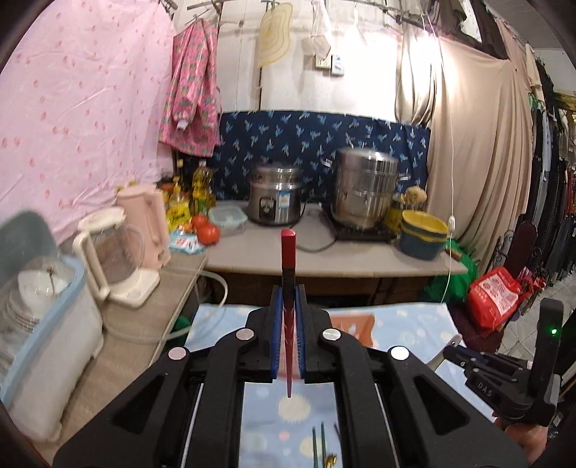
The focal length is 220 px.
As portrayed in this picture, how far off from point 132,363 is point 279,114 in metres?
1.153

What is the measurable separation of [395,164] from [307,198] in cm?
58.5

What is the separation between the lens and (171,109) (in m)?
0.778

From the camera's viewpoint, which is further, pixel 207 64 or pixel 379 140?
pixel 379 140

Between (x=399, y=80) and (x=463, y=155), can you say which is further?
(x=399, y=80)

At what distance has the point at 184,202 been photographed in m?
0.828

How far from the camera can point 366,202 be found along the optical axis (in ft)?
2.717

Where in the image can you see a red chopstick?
(288, 259)

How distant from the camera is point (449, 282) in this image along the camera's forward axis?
84.6cm

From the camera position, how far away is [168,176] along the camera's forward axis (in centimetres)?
95.9

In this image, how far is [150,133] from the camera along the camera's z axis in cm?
80.6

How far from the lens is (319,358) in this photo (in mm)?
68

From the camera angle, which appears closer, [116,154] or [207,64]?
[116,154]

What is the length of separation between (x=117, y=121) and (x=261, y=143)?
28.56 inches

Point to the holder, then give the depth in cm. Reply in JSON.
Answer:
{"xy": [355, 326], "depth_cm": 39.7}

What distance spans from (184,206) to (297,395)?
2.538 feet

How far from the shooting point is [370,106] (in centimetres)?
108.8

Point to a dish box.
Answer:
(40, 324)

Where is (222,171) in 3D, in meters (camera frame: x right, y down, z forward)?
(-0.372, -0.349, 1.180)

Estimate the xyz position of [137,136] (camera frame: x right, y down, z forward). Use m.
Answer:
(-0.658, -0.423, 0.733)
